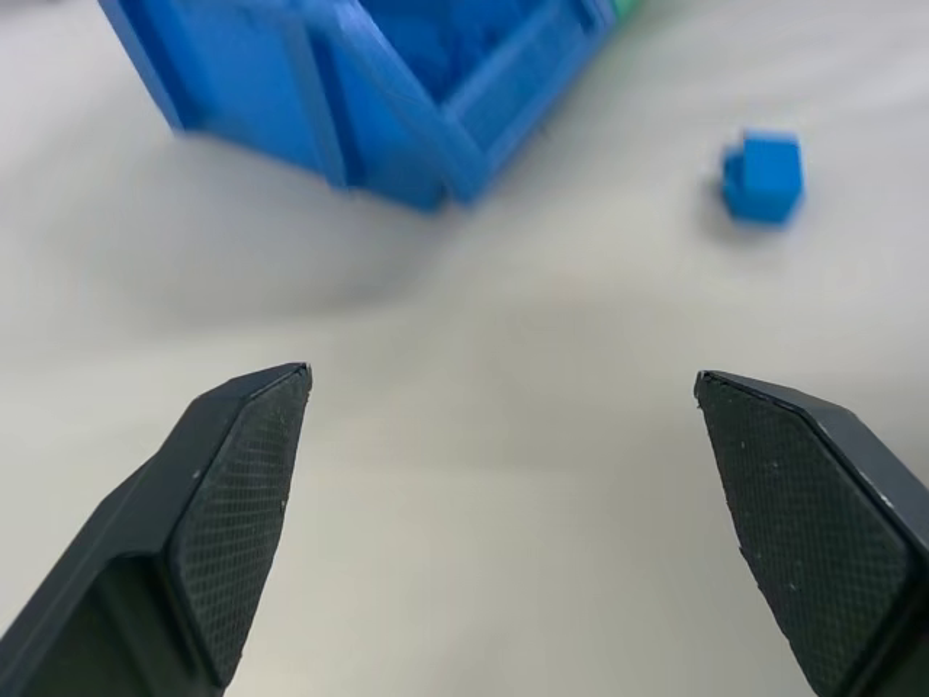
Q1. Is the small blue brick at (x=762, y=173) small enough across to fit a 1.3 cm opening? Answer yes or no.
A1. No.

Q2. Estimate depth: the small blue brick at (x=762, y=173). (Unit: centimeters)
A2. 19.9 cm.

